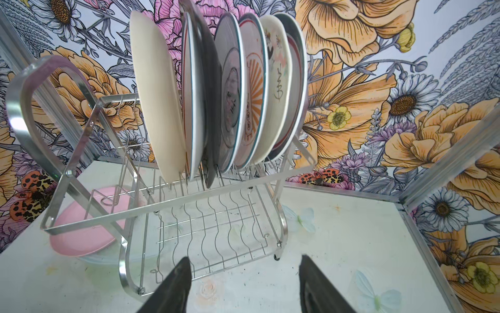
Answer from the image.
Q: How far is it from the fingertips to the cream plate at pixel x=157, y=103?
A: 166 millimeters
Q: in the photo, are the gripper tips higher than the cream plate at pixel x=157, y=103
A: no
